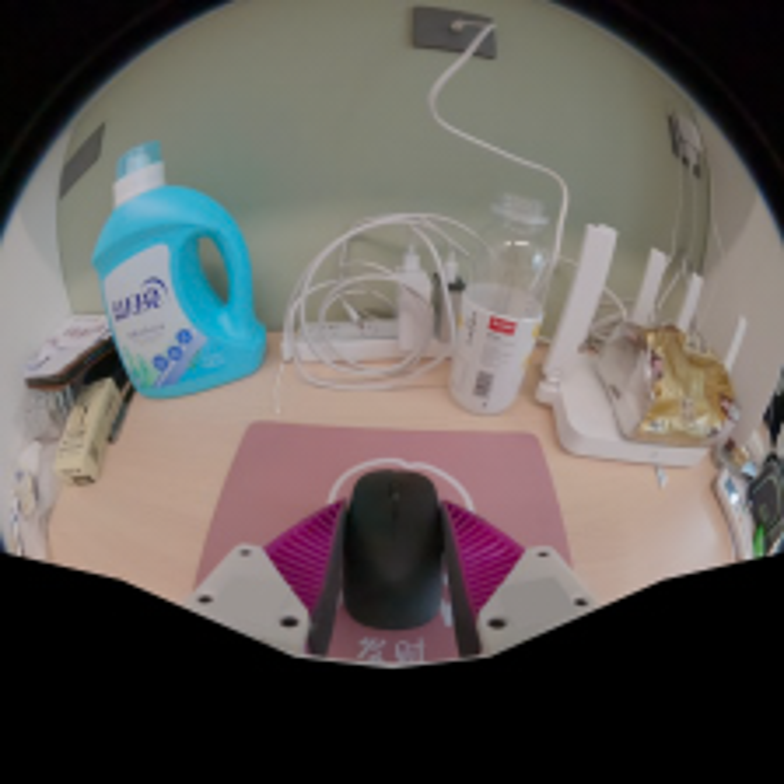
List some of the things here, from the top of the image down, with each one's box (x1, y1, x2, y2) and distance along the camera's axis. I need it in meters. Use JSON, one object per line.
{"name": "clear plastic bottle", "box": [452, 192, 550, 413], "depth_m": 0.203}
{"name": "coiled white cable", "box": [284, 214, 486, 388], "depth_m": 0.285}
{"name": "small white bottle", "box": [396, 245, 434, 354], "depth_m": 0.252}
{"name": "white power strip", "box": [284, 318, 448, 360], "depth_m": 0.313}
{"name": "pink mouse pad", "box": [196, 424, 570, 665], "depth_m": 0.219}

